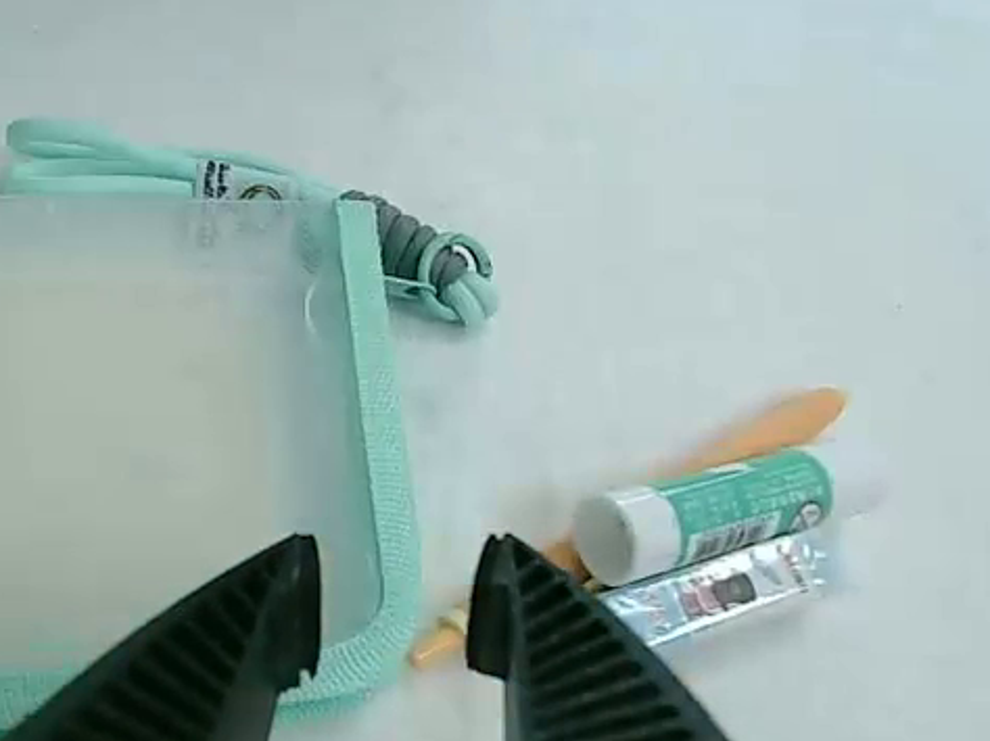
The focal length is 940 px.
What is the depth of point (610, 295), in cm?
27.0
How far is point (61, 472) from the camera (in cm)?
21.0
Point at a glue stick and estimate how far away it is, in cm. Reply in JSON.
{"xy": [635, 533], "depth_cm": 19.8}
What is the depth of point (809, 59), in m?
0.351
